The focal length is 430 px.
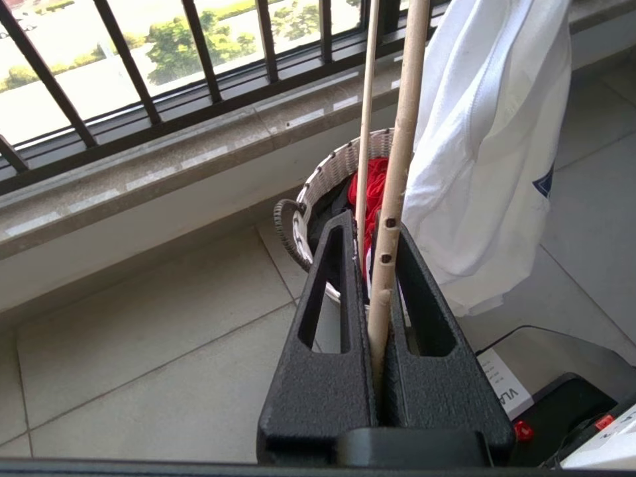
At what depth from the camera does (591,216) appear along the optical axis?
3.553ft

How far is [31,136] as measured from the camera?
0.80 metres

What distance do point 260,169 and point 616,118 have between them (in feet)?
3.48

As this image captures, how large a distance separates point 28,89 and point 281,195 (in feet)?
1.79

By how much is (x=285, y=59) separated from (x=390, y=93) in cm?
23.9

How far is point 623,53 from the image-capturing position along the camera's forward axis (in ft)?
4.35

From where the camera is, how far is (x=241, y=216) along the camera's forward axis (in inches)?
41.94

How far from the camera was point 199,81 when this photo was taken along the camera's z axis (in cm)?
87.6

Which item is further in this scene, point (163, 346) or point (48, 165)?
point (163, 346)

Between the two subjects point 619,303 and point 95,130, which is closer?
point 95,130

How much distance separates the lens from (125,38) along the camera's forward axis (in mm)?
745

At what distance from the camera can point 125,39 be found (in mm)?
745

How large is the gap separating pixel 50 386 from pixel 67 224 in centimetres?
36.1

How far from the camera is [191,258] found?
1058 mm

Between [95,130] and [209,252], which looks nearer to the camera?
[95,130]

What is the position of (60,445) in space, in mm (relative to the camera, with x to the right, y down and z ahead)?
(-508, 409, 850)

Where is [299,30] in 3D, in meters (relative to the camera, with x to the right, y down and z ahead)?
(-0.038, -0.432, 0.901)
